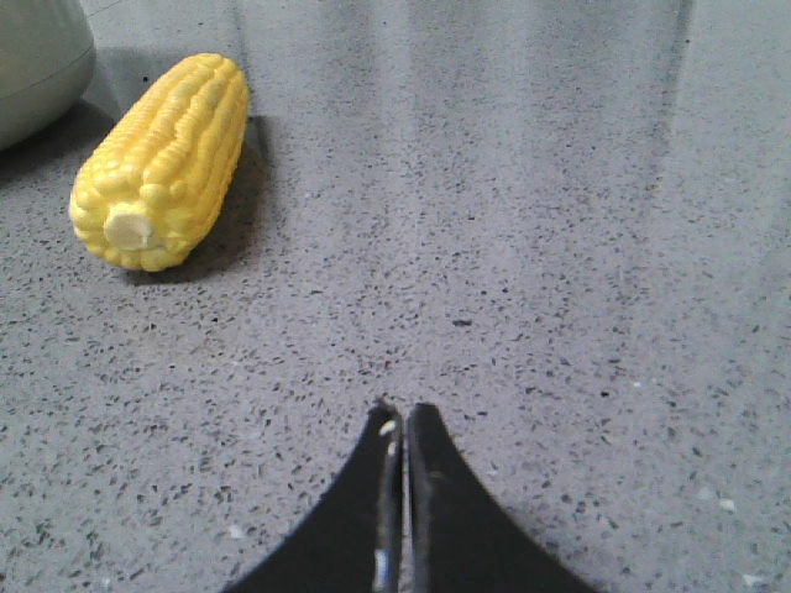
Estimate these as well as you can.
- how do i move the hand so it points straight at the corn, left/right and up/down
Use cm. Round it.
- Move 8 cm left and 4 cm up.
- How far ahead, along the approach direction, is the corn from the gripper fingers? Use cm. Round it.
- That'd be 11 cm.
